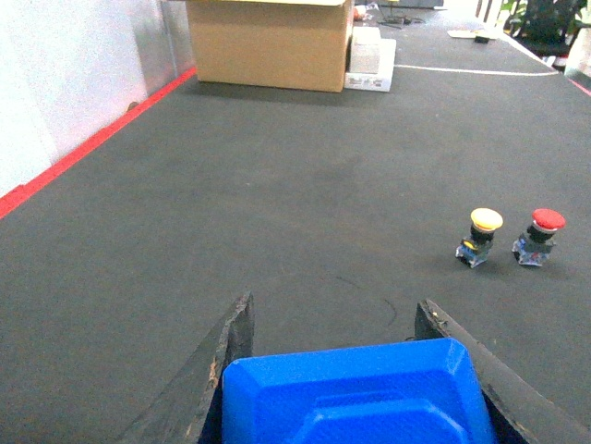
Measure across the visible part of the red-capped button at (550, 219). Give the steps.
Real size ≈ 3.9 cm
Edge pixels: (533, 219), (564, 219)
Size in pixels = 564 - 533 = 31 px
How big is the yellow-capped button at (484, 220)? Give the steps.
Real size ≈ 3.9 cm
Edge pixels: (472, 220), (502, 220)
Size in pixels = 502 - 472 = 30 px
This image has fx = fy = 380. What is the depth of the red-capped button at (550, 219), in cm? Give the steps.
Distance from the camera = focal length × real size / size in pixels = 380 × 3.9 / 31 = 47.8 cm
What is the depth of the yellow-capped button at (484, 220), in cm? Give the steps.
Distance from the camera = focal length × real size / size in pixels = 380 × 3.9 / 30 = 49.4 cm
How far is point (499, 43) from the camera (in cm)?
173.6
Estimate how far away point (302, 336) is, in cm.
43.0
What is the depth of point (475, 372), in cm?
7.1
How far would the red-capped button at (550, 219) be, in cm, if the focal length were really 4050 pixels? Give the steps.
Distance from the camera = focal length × real size / size in pixels = 4050 × 3.9 / 31 = 509.5 cm
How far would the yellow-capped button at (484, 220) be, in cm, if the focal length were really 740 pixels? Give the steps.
Distance from the camera = focal length × real size / size in pixels = 740 × 3.9 / 30 = 96.2 cm
